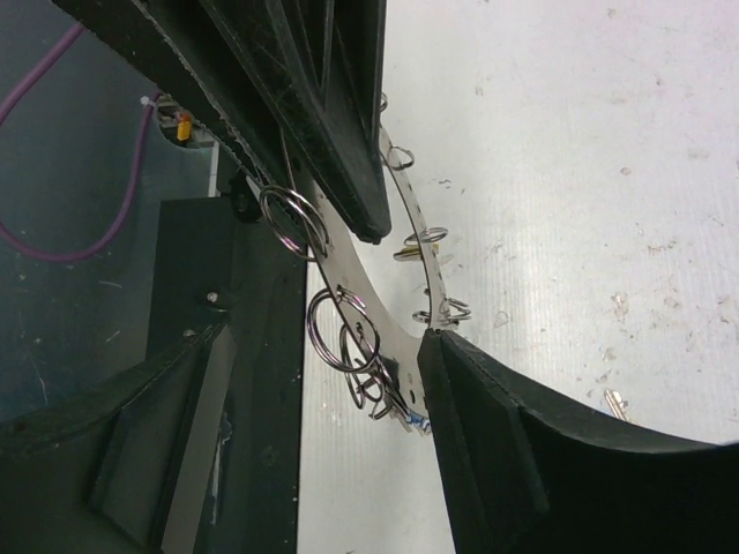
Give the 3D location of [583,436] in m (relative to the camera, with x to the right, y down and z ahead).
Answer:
(0.029, 0.022, 0.071)

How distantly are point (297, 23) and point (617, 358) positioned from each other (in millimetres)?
319

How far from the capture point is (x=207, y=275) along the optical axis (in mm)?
403

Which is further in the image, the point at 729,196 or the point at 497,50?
the point at 497,50

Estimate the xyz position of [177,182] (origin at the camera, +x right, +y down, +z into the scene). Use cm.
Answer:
(-17.0, -8.3, 43.0)

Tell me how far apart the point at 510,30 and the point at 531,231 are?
175 mm

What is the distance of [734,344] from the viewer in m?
0.343

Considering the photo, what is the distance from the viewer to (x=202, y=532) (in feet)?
1.175

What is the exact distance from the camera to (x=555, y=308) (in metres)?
0.364

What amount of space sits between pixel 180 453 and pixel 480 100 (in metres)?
0.377

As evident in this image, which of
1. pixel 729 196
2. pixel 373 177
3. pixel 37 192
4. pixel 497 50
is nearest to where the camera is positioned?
pixel 373 177

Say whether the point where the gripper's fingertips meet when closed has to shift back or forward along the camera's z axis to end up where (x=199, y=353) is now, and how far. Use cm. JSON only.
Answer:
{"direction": "back", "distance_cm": 2.9}

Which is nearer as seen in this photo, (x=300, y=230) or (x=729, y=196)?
(x=300, y=230)

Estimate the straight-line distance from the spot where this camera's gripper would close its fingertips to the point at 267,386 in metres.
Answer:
0.246

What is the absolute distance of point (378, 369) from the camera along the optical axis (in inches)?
5.21

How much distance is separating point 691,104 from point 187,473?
427 mm

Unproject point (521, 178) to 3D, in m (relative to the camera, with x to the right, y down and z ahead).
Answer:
(0.115, -0.075, 0.390)

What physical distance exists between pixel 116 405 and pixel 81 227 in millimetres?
420

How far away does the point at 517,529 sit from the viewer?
0.263 ft

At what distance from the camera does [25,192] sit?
45.3 centimetres

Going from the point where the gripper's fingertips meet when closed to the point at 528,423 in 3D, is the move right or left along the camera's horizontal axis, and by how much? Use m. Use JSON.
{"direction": "right", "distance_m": 0.039}

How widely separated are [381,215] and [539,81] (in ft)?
1.097

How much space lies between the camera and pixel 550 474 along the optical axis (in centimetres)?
6.9

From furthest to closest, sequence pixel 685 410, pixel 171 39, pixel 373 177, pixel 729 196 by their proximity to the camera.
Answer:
pixel 729 196 → pixel 685 410 → pixel 373 177 → pixel 171 39

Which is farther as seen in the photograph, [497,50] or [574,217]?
[497,50]

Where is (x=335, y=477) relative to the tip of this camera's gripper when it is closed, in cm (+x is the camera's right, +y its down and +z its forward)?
(-1.1, 12.5, 20.8)

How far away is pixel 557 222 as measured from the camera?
378 millimetres
